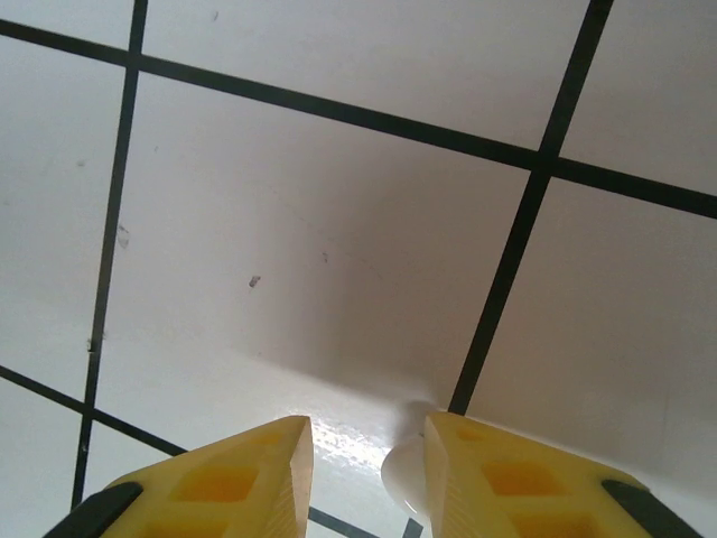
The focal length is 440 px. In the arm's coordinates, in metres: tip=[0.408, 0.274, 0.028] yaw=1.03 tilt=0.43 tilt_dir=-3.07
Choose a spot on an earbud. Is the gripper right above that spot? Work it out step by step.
Earbud: at (402, 480)
Where the gripper would land: (382, 410)
Offset right in the image ~ 0.005 m
Offset up in the image ~ -0.016 m
Image right, in the arm's axes = (cos(yaw), sin(yaw)) = (cos(1.03), sin(1.03)) = (0.515, 0.857)
Image up, in the arm's axes = (-sin(yaw), cos(yaw)) = (-0.857, 0.515)
Move = offset right * image right + offset up * image up = 0.005 * (0.515, 0.857) + (-0.016) * (-0.857, 0.515) = (0.016, -0.004) m
Target = tip + move = (0.408, 0.274) + (0.016, -0.004) = (0.424, 0.270) m
Length of the move = sqrt(0.016**2 + (-0.004)**2) = 0.016 m
Lined up (within 0.02 m)? 0.016 < 0.02, so yes
